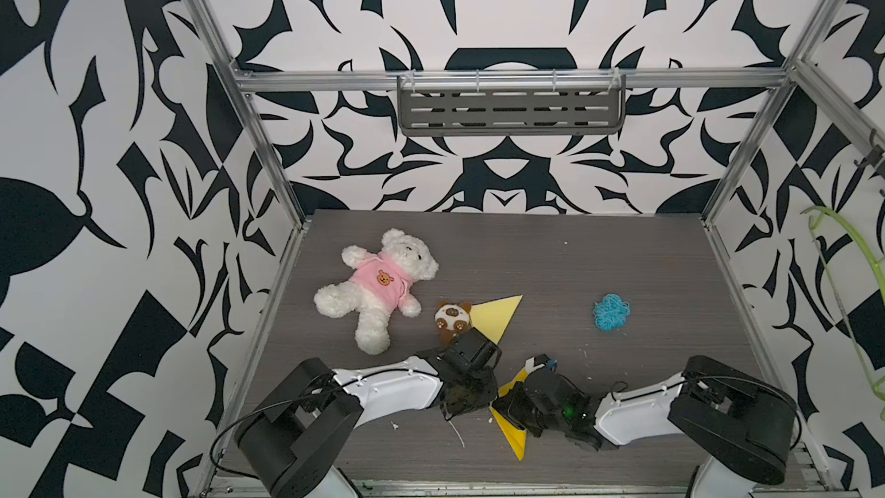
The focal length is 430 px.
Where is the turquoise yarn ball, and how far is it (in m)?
(610, 313), 0.999 m
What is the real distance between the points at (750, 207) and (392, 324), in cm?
92.9
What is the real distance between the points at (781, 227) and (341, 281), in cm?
99.9
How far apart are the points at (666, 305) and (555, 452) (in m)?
0.450
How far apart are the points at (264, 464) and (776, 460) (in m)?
0.528
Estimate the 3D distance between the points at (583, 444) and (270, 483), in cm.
44.5
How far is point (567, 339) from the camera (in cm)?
99.3
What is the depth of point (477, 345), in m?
0.715
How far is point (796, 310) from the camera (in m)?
0.944
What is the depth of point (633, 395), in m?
0.605
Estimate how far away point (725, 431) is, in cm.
47.2
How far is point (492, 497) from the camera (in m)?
0.791
